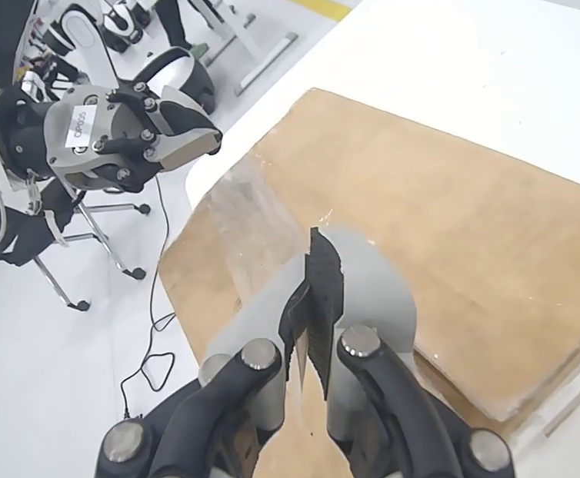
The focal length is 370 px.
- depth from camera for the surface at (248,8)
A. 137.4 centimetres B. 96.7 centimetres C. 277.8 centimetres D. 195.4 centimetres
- C. 277.8 centimetres
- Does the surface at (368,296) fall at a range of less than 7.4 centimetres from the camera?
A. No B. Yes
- A. No
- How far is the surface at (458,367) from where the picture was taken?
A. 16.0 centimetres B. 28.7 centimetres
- A. 16.0 centimetres
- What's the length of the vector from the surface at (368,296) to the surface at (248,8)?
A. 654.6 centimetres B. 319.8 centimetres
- B. 319.8 centimetres
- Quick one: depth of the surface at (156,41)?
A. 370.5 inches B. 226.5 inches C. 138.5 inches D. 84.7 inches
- C. 138.5 inches
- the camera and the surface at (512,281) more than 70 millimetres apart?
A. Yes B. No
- A. Yes
